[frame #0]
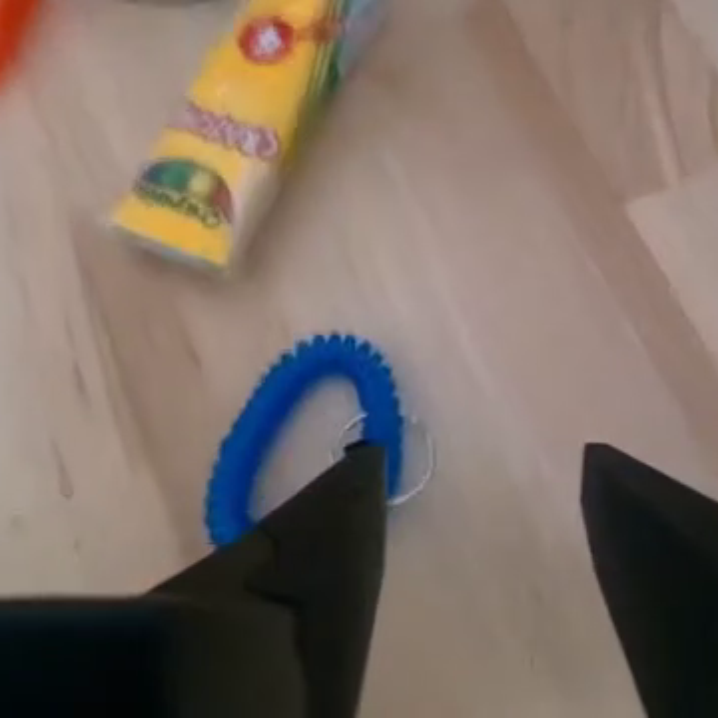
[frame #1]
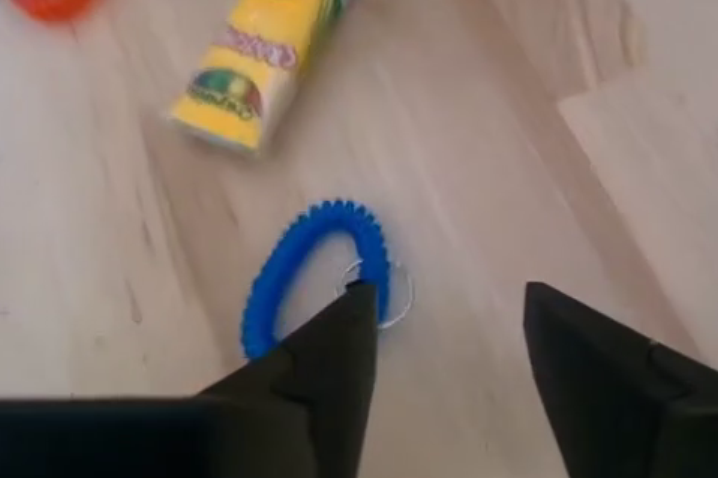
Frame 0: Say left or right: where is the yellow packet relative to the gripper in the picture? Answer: Left
